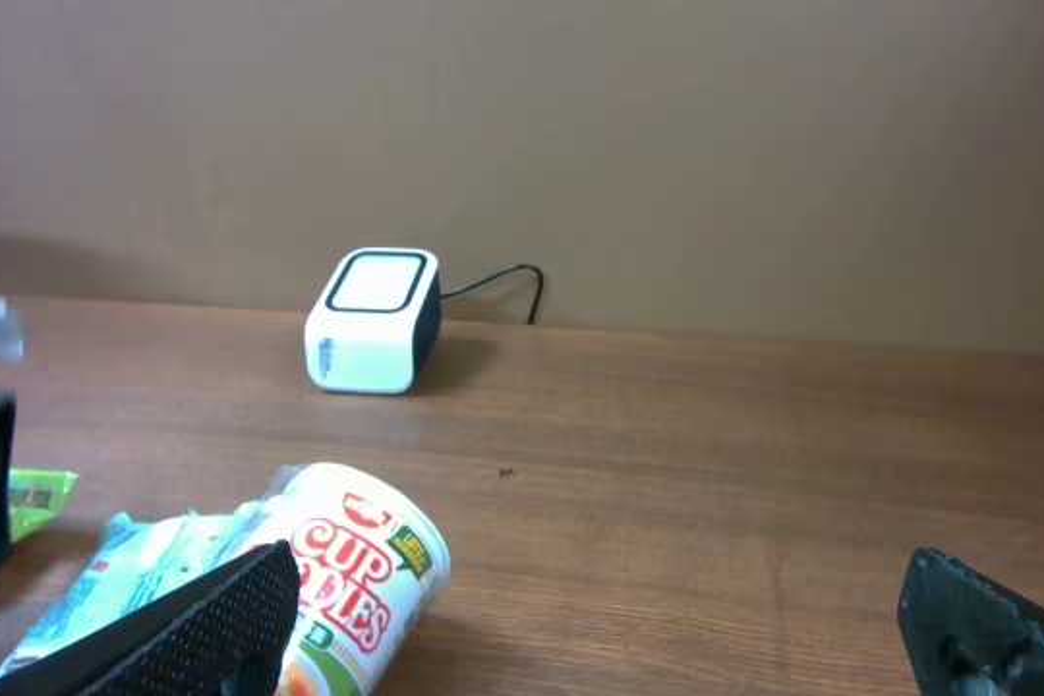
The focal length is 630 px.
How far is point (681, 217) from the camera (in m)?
0.58
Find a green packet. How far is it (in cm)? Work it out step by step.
Position in the image: (39, 490)
Opposite edges: (43, 470), (43, 526)
Size in pixels = 526 − 470 = 56 px
Actual size ≈ 3.3 cm
Distance = focal length × actual size / size in pixels = 630 × 3.3 / 56 = 37.1 cm
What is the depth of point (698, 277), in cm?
60.7
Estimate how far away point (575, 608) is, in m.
0.32
